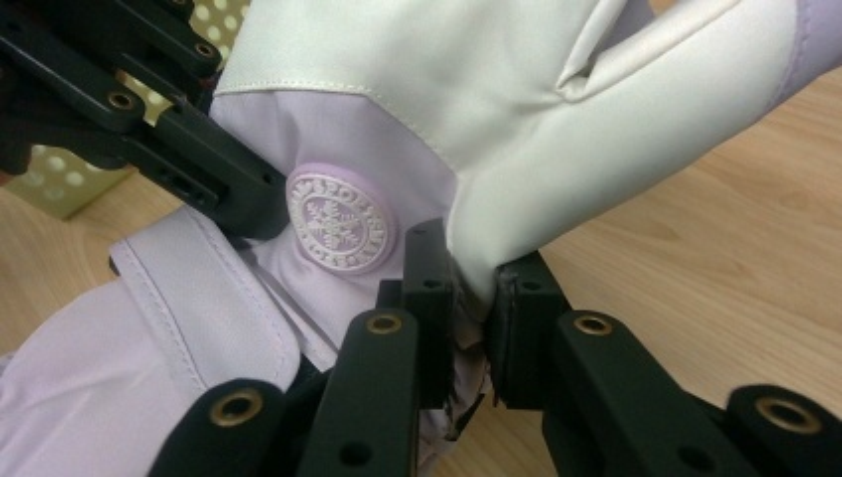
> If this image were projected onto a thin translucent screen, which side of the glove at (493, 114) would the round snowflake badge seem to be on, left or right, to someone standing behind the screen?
right
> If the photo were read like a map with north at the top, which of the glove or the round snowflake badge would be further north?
the glove
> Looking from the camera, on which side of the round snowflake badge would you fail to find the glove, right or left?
left
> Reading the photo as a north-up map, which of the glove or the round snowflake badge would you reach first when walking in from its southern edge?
the round snowflake badge
